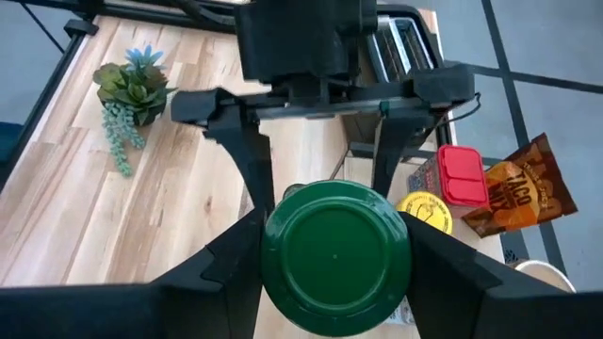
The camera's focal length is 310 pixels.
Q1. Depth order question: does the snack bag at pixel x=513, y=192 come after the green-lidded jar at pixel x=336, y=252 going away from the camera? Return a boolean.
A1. True

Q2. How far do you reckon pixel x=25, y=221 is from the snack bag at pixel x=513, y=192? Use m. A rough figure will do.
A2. About 0.65 m

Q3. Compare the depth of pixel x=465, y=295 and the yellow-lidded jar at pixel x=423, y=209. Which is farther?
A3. The yellow-lidded jar at pixel x=423, y=209

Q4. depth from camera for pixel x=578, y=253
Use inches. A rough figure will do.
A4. About 53 in

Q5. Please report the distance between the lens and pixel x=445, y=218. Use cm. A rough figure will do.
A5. About 26 cm

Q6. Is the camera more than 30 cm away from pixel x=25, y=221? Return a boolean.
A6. True

